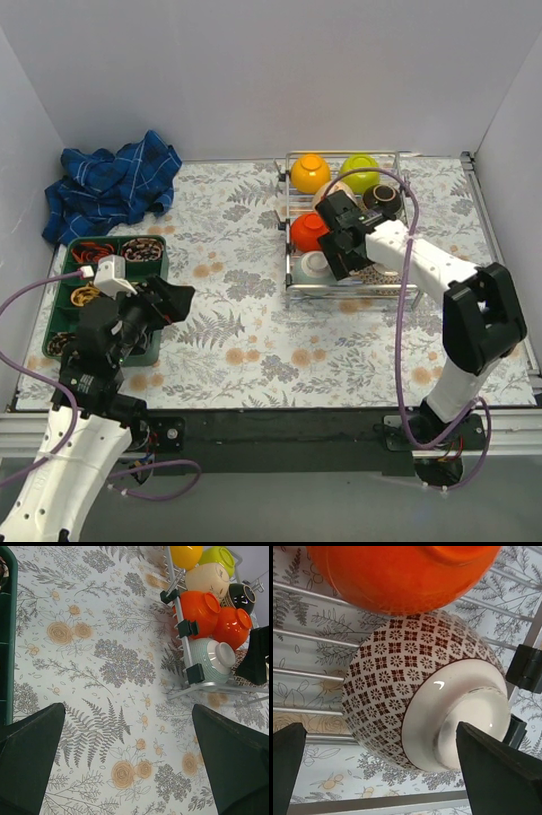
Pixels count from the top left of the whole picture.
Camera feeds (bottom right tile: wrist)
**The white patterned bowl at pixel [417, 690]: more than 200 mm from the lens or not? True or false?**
false

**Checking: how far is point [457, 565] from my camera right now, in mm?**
It's 121 mm away.

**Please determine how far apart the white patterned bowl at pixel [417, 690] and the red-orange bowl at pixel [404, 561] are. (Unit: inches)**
My estimate is 2.2 in.

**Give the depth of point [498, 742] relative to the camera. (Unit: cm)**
The camera is 11.4 cm from point [498, 742].

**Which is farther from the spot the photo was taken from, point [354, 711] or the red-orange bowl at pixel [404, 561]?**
The farther one is point [354, 711].

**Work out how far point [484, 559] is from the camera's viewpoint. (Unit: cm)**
Point [484, 559] sits about 12.7 cm away.

